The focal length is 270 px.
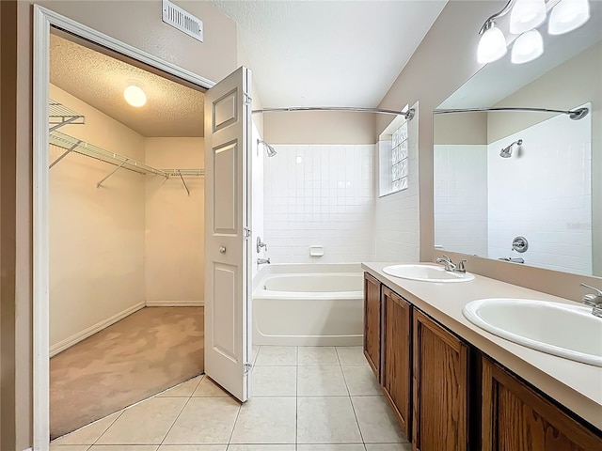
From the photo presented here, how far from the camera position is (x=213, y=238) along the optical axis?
1946 millimetres

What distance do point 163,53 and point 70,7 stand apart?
45cm

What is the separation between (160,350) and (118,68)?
7.81ft

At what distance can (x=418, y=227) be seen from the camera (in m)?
2.36

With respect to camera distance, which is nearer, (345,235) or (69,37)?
(69,37)

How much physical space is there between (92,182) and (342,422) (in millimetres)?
3146

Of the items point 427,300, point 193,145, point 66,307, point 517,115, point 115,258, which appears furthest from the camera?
point 193,145

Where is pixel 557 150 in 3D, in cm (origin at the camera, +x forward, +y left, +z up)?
(113, -107, 31)

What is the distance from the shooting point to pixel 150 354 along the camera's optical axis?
7.71 ft

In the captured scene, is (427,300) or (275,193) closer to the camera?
(427,300)

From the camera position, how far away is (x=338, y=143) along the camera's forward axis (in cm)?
362

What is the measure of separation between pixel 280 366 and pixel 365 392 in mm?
682

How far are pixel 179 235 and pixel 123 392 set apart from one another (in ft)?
7.50

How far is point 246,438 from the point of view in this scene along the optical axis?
1425 mm

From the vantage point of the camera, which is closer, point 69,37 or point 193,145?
point 69,37

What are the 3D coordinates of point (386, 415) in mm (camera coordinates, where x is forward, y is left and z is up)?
(1584, -497, -1111)

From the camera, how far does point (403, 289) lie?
4.13 ft

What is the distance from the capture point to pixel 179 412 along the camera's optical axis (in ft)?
5.35

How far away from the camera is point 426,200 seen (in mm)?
2189

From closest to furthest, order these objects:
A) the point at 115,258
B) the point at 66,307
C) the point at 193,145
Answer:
the point at 66,307 → the point at 115,258 → the point at 193,145

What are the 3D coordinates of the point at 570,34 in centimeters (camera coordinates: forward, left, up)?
(108, -107, 76)

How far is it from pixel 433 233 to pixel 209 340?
1866mm

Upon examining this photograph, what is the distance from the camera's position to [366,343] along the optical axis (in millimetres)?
1965
